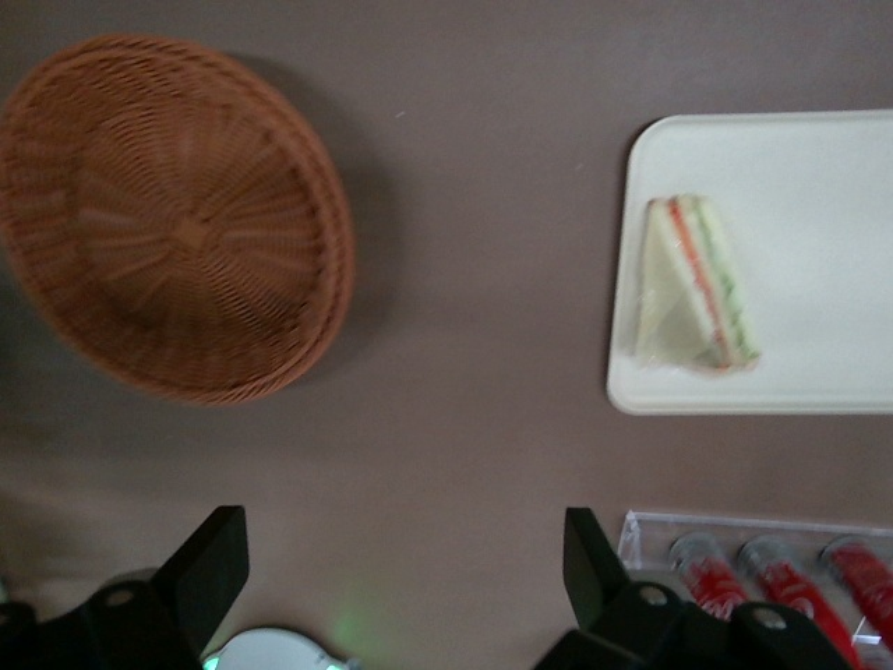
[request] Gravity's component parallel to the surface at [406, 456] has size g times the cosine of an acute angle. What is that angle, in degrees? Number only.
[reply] 90
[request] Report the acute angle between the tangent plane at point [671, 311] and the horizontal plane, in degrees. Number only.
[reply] 84
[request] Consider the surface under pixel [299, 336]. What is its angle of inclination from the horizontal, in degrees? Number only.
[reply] 63
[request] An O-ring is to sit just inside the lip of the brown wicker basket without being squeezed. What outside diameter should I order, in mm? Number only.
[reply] 269
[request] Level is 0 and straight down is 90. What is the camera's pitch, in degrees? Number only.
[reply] 67
